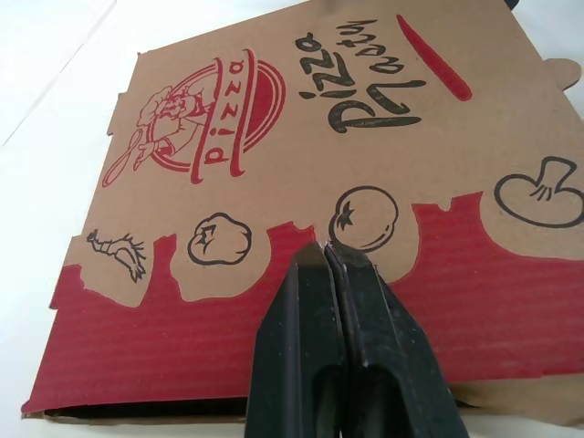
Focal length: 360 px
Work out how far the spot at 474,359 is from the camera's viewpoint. About 8.1 cm from the camera.
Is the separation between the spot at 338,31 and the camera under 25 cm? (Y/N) Y
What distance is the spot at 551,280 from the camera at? Maybe 8.5 cm.
